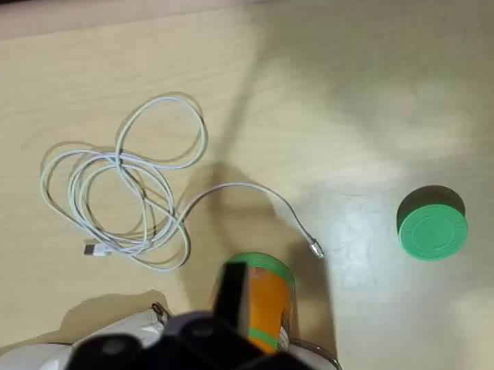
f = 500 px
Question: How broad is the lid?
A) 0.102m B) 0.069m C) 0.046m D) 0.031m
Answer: B) 0.069m

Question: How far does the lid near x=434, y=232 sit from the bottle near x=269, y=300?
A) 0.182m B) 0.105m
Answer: A) 0.182m

